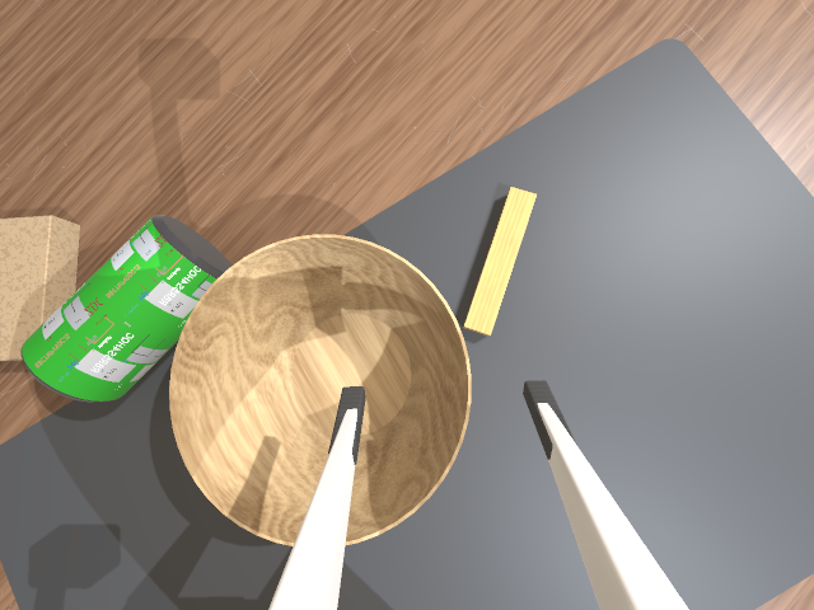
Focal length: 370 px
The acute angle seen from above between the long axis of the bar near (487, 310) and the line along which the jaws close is 69°.
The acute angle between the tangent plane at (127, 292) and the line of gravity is 74°.
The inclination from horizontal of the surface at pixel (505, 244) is 0°.
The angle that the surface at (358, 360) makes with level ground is 0°.
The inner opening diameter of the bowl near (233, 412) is 156 mm.
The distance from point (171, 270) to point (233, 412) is 96 mm.
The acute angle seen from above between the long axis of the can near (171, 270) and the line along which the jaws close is 43°.
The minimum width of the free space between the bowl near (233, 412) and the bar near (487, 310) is 33 mm.
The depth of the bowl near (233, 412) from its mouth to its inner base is 81 mm.
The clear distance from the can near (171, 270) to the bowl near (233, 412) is 36 mm.
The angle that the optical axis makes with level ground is 82°.
